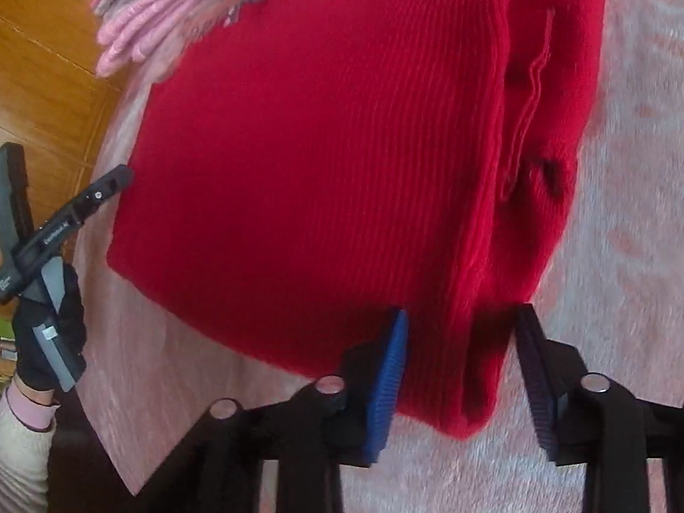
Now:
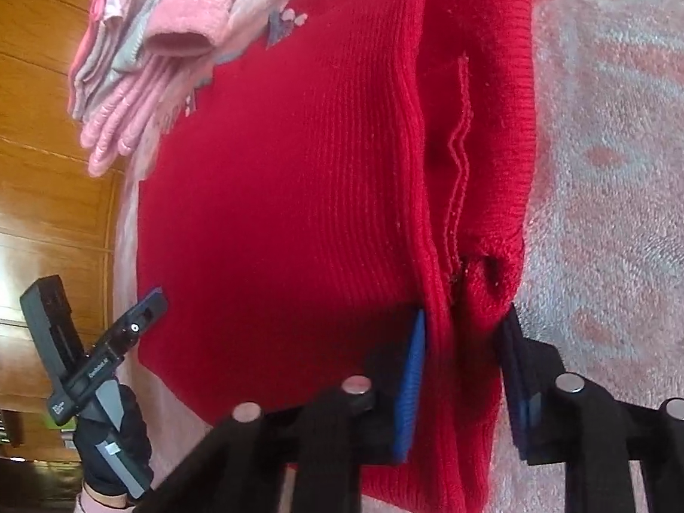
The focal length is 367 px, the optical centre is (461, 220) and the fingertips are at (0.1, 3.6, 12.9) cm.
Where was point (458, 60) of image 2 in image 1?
[546, 12]
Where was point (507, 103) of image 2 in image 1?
[581, 53]
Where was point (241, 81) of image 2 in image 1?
[300, 1]
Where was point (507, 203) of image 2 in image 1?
[572, 123]
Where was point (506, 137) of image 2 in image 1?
[576, 77]
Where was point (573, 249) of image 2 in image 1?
[615, 175]
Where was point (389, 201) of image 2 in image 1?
[465, 101]
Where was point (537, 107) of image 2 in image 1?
[599, 66]
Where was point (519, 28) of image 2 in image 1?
[598, 4]
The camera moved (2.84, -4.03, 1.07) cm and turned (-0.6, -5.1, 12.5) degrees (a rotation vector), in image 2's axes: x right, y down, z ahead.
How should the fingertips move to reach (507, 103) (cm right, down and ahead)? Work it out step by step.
In image 1: (581, 53)
Lens distortion: too large to triangulate
Depth by eye ≈ 11.5 cm
Right of the camera ≈ 1.5 cm
Down from the camera ≈ -3.9 cm
From the fingertips = (right, down, depth) − fingertips = (1.5, -3.9, 11.5) − (0.1, 3.6, 12.9) = (1.4, -7.5, -1.4) cm
Between the fingers? no
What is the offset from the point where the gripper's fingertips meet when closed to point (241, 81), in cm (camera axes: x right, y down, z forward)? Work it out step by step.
In image 1: (300, 1)
Lens distortion: significant, but it mostly cancels in the depth
With the camera's turn undone = (300, 1) rotated by (0.6, 5.1, -12.5) degrees = (295, 40)
Shift in x = 295 − 241 = 54 px
Pixels from centre = 295 − 461 = -166 px
Depth = (focal length × move right − pixels from centre × move ahead) ÷ shift = (367 × 2.84 − (-166) × 1.07) ÷ 54 = (1042.28 − (-177.62)) ÷ 54 = 1219.9 ÷ 54 = 22.6 cm
Right of the camera ≈ -16.5 cm
Down from the camera ≈ -10.5 cm
From the fingertips = (right, down, depth) − fingertips = (-16.5, -10.5, 22.6) − (0.1, 3.6, 12.9) = (-16.6, -14.1, 9.7) cm
Between the fingers? no
